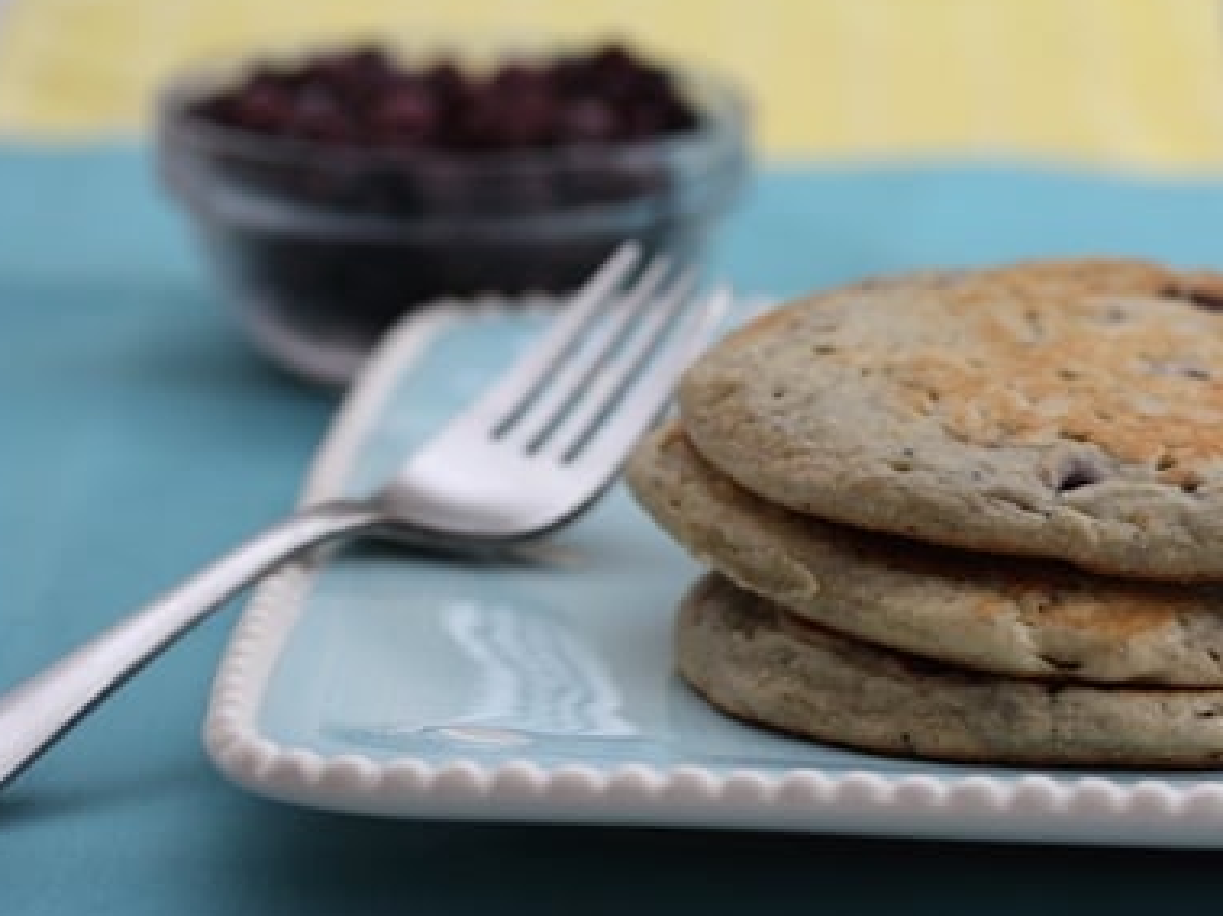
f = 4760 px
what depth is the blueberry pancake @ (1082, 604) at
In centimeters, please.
Approximately 49.2 cm

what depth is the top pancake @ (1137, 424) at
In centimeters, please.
Approximately 51.2 cm

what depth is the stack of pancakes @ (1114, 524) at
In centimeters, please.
Approximately 49.1 cm

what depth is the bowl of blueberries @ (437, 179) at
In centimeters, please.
Approximately 66.1 cm

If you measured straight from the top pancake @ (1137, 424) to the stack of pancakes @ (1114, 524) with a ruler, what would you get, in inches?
Approximately 0.9 in

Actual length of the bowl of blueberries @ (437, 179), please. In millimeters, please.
Approximately 80 mm

